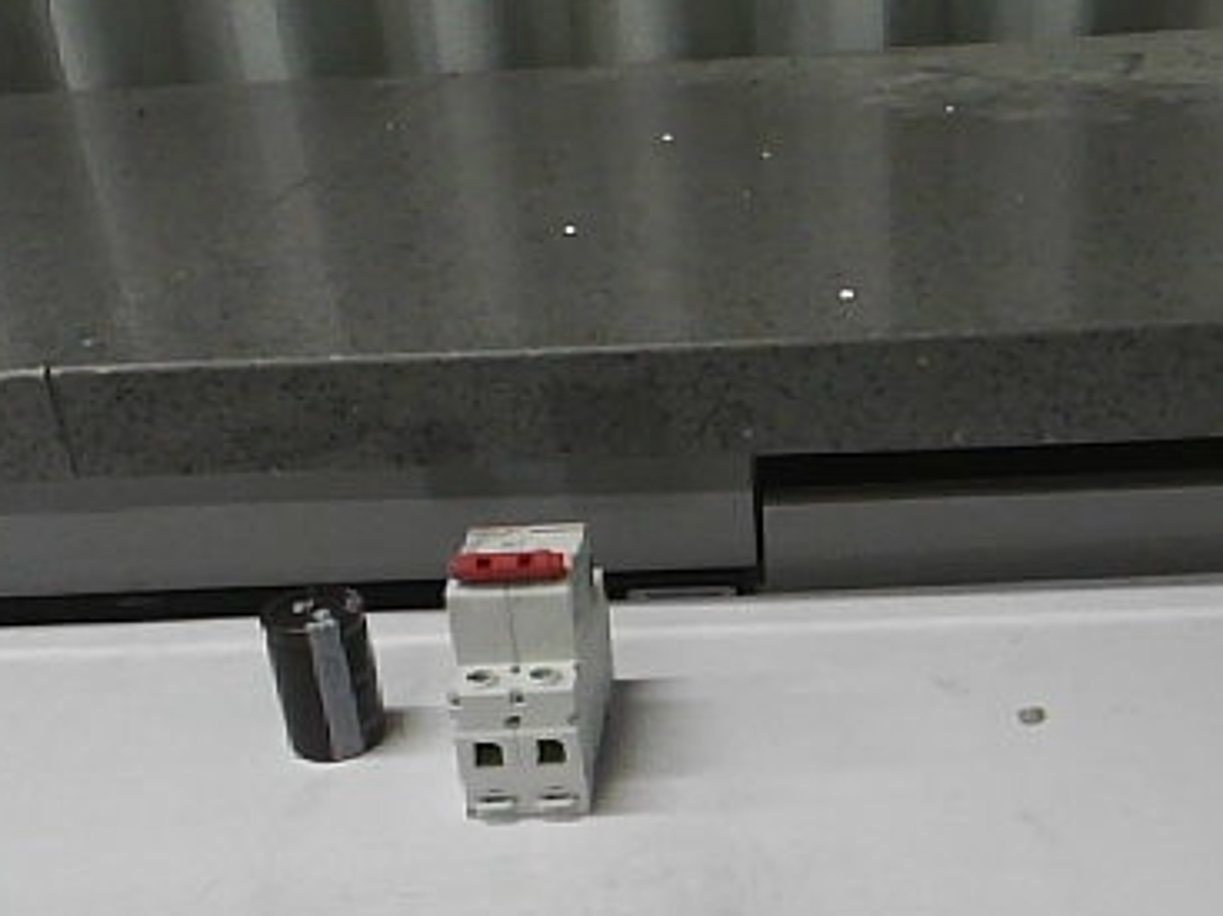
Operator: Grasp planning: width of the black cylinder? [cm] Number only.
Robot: 2.8
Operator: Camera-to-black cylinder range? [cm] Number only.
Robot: 47.9
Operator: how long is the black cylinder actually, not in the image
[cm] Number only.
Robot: 5.2
